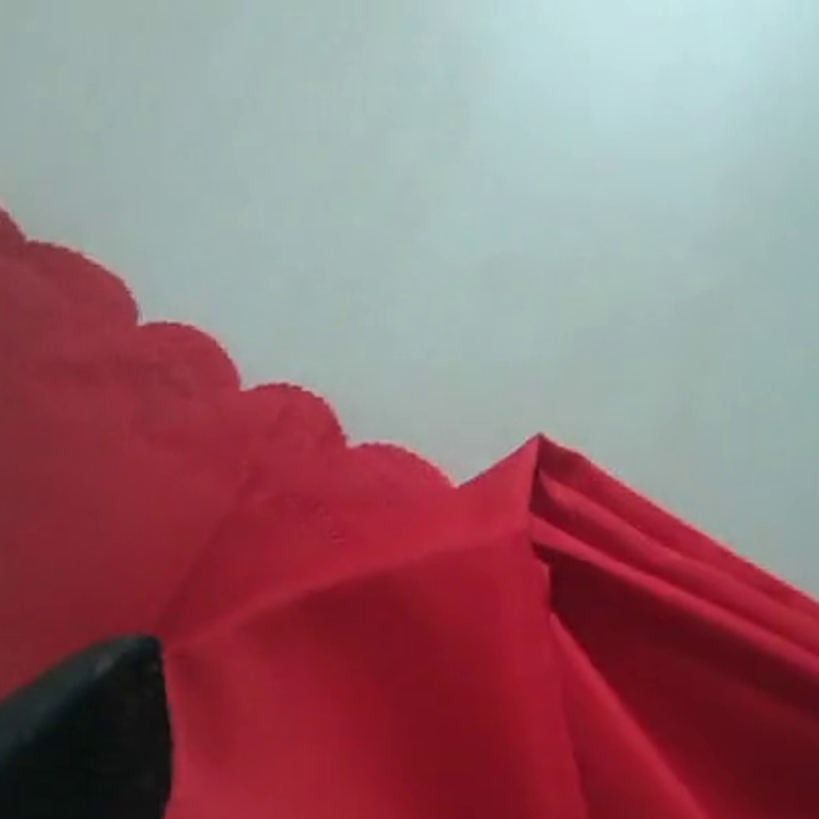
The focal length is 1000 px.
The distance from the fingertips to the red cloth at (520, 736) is 4in.
